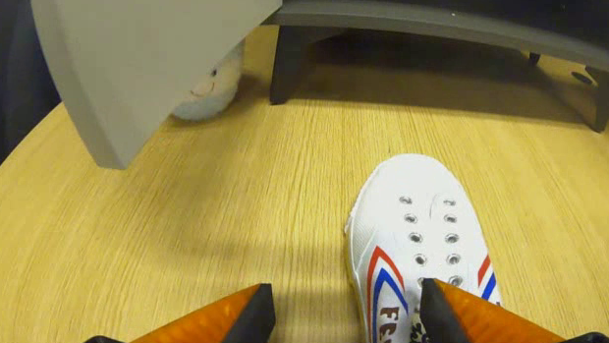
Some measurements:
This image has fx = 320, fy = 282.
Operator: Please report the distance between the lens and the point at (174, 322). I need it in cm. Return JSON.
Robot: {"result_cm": 11.0}
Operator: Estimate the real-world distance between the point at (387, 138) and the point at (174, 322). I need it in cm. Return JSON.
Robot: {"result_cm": 28.7}
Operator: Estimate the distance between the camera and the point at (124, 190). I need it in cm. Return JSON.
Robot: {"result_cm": 28.0}
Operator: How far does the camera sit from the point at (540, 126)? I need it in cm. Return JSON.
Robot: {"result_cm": 34.3}
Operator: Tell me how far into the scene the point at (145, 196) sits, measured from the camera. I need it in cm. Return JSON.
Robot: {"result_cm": 27.4}
